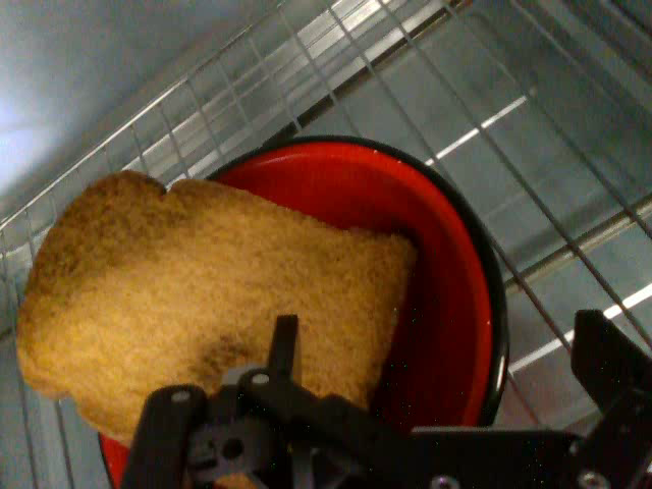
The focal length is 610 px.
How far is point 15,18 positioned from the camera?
332 millimetres

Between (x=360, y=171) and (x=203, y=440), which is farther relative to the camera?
(x=360, y=171)

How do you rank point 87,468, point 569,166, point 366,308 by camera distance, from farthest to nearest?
point 87,468 → point 569,166 → point 366,308

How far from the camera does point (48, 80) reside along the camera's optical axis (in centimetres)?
37.7

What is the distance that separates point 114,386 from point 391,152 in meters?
0.129

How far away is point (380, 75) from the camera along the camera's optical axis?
0.352 m

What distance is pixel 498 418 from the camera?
258mm

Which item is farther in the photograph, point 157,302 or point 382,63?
point 382,63

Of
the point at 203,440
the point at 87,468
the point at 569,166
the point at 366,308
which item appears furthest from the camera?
the point at 87,468

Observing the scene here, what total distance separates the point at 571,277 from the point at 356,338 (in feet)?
0.347

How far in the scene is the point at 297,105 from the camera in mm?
376

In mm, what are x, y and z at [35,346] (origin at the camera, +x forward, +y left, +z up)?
(225, 105, -37)

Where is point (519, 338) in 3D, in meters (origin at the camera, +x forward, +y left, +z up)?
(0.268, -0.083, -0.041)

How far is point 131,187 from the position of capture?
240mm

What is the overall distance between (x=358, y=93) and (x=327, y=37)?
0.051 meters

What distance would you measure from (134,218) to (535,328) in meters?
0.172

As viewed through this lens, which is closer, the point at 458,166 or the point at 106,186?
the point at 106,186

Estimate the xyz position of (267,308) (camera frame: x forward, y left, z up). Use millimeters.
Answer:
(227, 22, -24)

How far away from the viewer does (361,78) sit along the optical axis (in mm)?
359

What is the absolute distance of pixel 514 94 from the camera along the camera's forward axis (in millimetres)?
307

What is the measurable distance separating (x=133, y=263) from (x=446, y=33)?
0.698 feet

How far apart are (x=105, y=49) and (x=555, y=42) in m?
0.253

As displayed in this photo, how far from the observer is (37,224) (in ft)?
1.465
